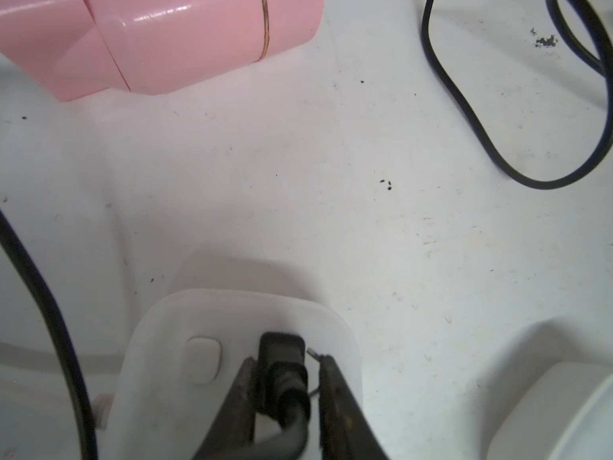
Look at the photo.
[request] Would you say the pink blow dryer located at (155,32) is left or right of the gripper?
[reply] left
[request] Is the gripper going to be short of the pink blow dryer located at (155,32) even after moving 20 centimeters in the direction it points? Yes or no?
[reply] no
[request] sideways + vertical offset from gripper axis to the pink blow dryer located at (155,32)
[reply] left: 6.4 centimeters and up: 10.4 centimeters
